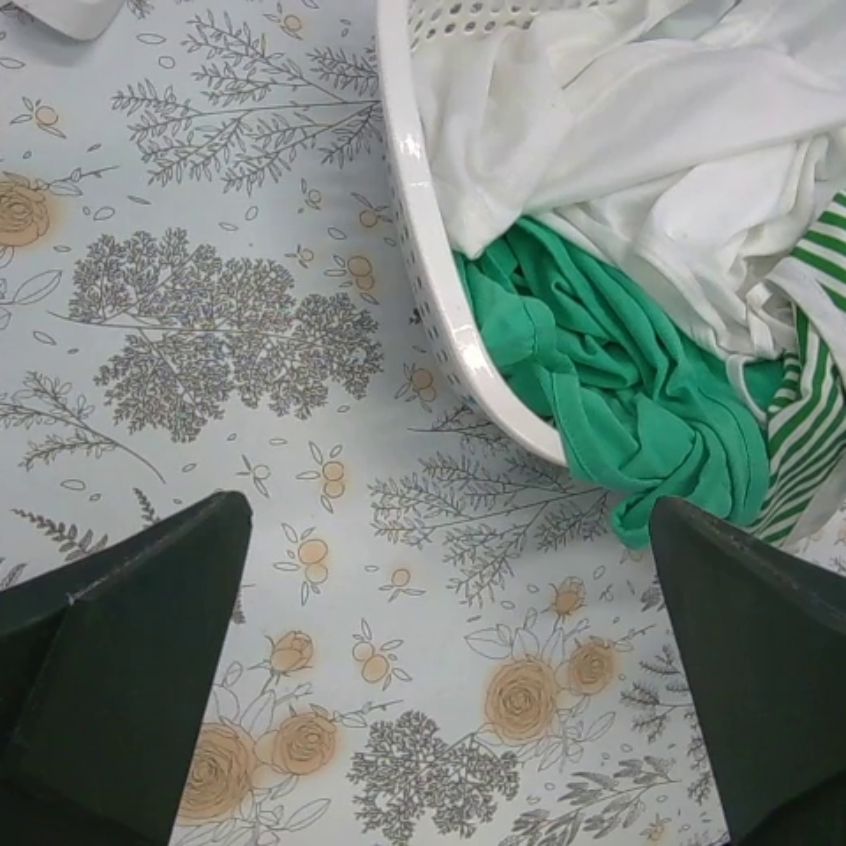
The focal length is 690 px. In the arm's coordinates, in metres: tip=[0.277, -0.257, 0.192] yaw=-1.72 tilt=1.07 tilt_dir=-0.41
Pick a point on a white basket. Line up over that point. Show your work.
White basket: at (471, 365)
Going straight down, the gripper lands at: (290, 516)
Offset right in the picture ≈ 0.043 m
Offset up in the picture ≈ 0.052 m
Picture right, in the arm's axes = (cos(yaw), sin(yaw)) = (cos(-1.72), sin(-1.72)) = (-0.149, -0.989)
Picture up, in the arm's axes = (-sin(yaw), cos(yaw)) = (0.989, -0.149)
Move = offset right × picture right + offset up × picture up = 0.043 × (-0.149, -0.989) + 0.052 × (0.989, -0.149) = (0.045, -0.050) m
New position = tip + move = (0.277, -0.257) + (0.045, -0.050) = (0.322, -0.307) m
Length of the move = √(0.045² + (-0.050)²) = 0.067 m
Lined up already (within 0.02 m)? 0.067 ≥ 0.02, so no
